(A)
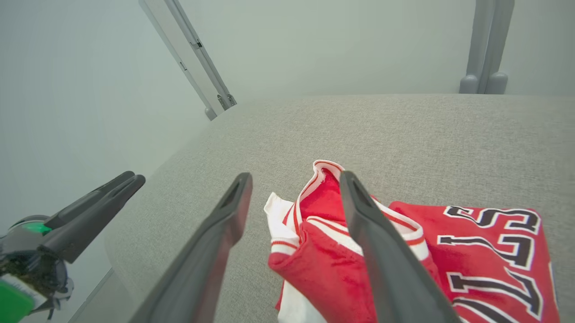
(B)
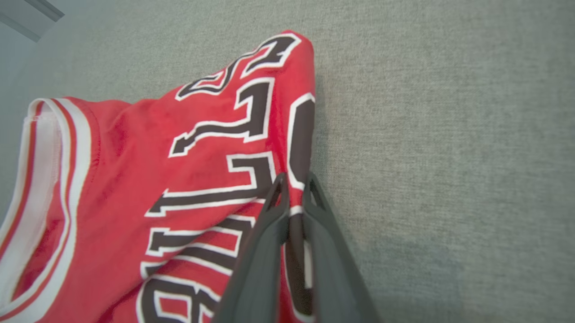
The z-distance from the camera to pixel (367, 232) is 4.0 inches.
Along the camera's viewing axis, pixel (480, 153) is 3.8 inches out.
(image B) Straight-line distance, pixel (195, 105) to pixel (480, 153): 6.0 inches.
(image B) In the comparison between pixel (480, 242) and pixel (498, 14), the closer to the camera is pixel (480, 242).
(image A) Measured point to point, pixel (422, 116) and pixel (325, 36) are 17.4 inches apart.
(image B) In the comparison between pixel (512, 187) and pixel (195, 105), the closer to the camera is pixel (512, 187).
